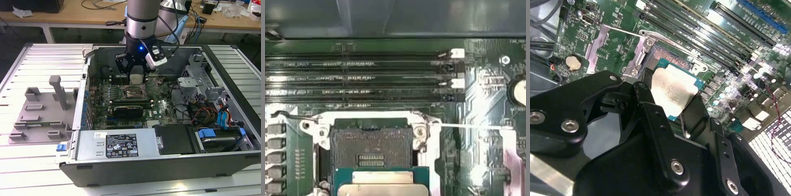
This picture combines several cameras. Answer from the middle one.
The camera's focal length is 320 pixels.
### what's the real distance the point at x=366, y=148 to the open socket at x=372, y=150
It comes to 0.5 cm.

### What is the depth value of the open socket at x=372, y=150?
23.3 cm from the camera.

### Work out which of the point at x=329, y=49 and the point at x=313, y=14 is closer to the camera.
The point at x=313, y=14, it seems.

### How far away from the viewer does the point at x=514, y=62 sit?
Close to 24.8 cm.

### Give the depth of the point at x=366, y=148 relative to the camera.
23.3 cm or so.

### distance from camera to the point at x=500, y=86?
I'd estimate 24.7 cm.

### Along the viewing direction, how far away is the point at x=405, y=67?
The depth is 23.7 cm.

